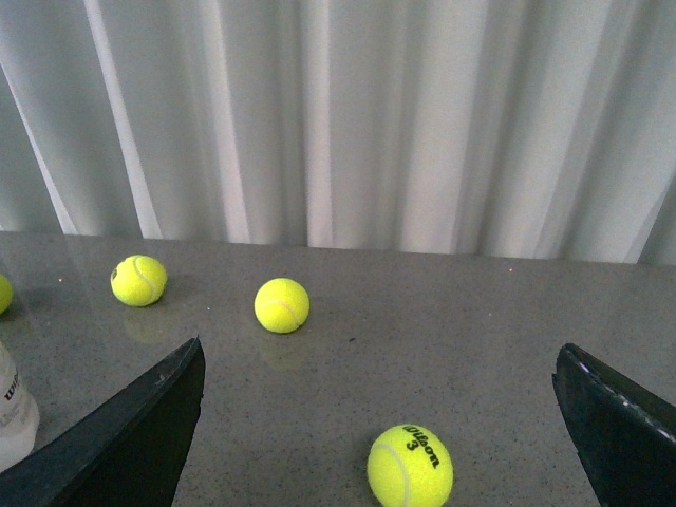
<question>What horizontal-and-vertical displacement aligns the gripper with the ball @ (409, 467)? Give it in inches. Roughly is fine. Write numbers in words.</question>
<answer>right by two inches, then down by nine inches</answer>
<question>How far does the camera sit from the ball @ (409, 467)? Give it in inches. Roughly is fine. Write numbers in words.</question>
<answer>twelve inches</answer>
